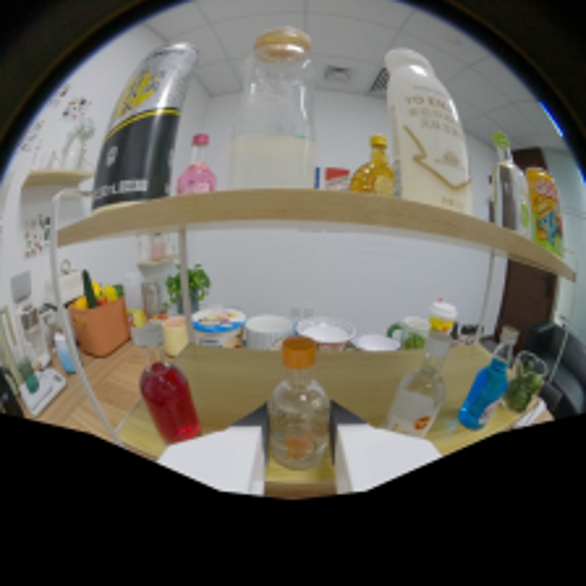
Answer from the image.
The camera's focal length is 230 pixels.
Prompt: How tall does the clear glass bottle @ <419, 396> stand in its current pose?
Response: approximately 97 millimeters

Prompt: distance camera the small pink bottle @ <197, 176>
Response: approximately 187 millimeters

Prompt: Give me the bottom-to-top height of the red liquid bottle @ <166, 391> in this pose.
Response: approximately 88 millimeters

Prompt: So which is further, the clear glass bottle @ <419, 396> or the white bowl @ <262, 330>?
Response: the white bowl

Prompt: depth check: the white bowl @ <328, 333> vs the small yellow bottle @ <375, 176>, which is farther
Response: the white bowl

